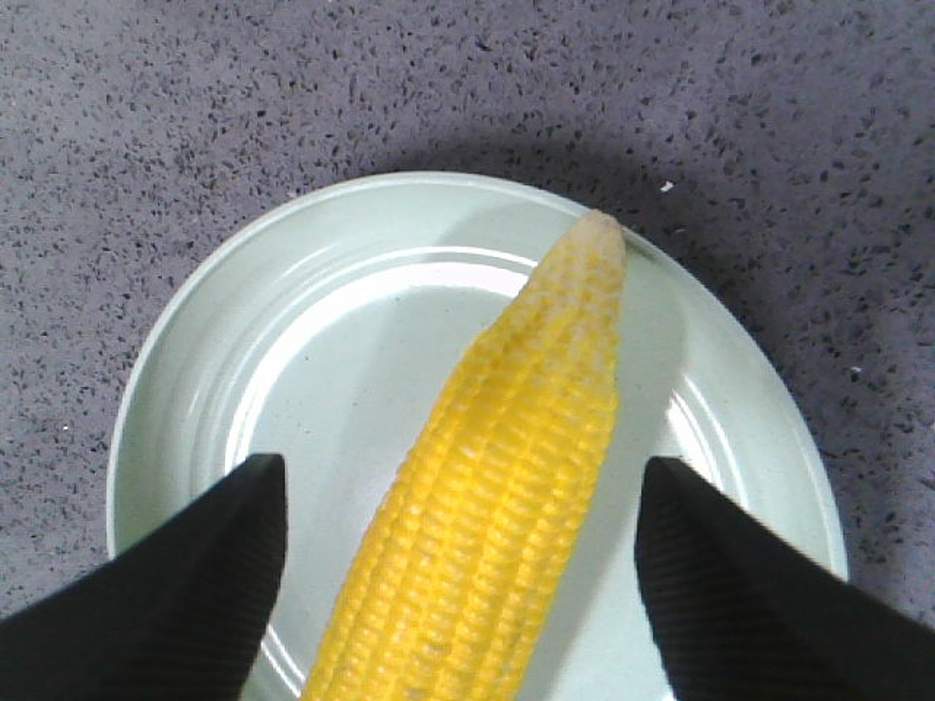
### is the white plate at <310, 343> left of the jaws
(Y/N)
Y

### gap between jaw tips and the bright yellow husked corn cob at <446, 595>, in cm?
4.3 cm

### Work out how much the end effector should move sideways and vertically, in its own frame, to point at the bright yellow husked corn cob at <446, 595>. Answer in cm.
0.5 cm left; 3.7 cm down

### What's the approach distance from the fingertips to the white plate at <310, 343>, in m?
0.091 m

